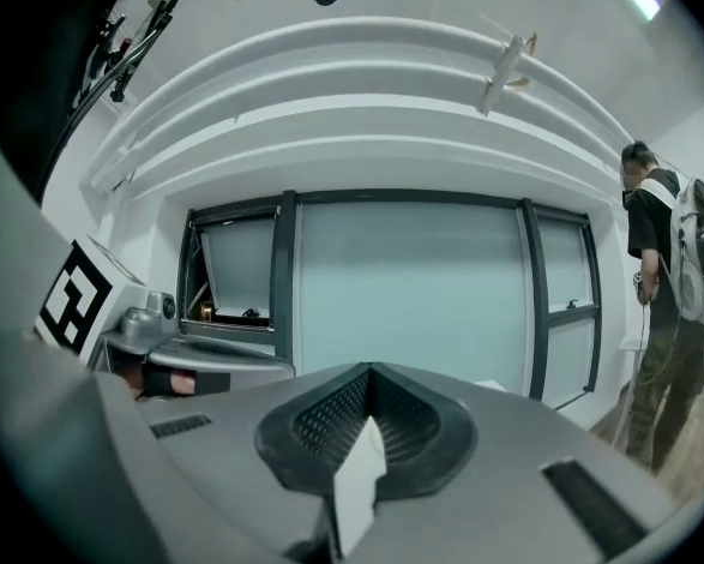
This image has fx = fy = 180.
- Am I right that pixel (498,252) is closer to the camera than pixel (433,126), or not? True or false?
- False
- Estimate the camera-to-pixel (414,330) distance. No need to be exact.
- 972 millimeters
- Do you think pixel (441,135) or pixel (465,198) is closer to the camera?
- Pixel (441,135)
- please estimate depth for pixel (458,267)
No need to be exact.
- 988 millimeters
